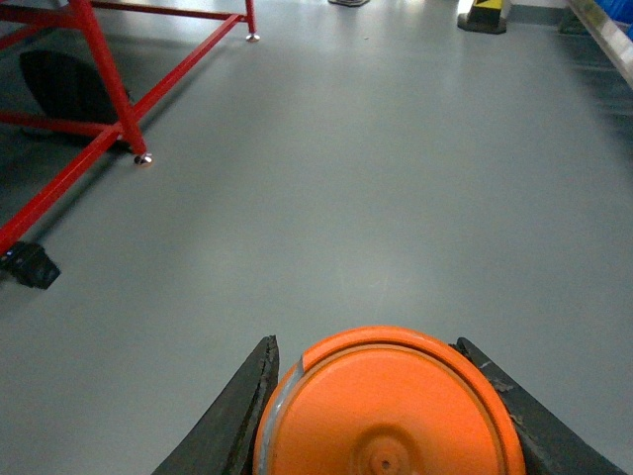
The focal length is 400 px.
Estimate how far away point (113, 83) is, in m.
1.423
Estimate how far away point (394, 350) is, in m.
0.073
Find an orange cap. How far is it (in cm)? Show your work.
Position in the image: (379, 400)
Edge pixels: (270, 400), (500, 400)
Span in the image = 500 - 270 = 230 px
Real span ≈ 4.1 cm
Depth = focal length × real span / span in the image = 400 × 4.1 / 230 = 7.1 cm
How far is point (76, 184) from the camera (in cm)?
160.8
